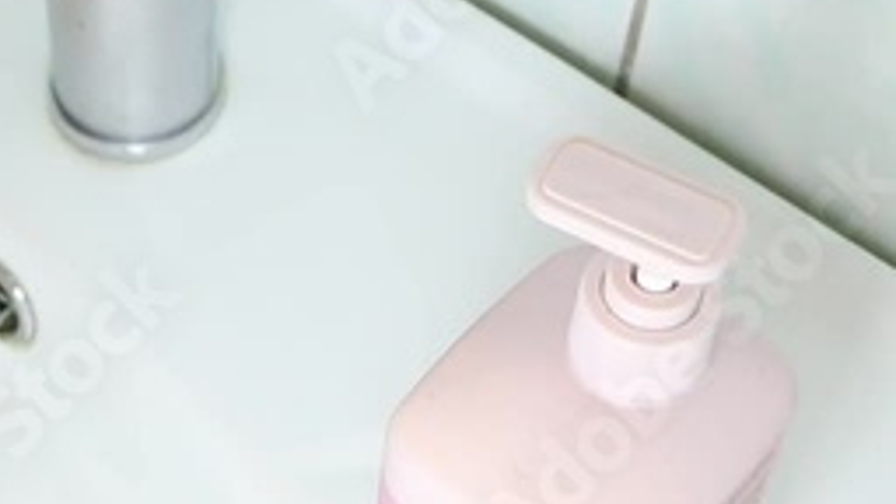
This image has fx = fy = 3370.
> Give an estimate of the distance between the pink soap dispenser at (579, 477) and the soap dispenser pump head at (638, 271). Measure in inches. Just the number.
2
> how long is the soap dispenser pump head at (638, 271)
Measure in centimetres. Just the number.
6
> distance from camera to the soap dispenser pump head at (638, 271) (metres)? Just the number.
0.75
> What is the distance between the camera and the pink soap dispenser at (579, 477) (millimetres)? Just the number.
764
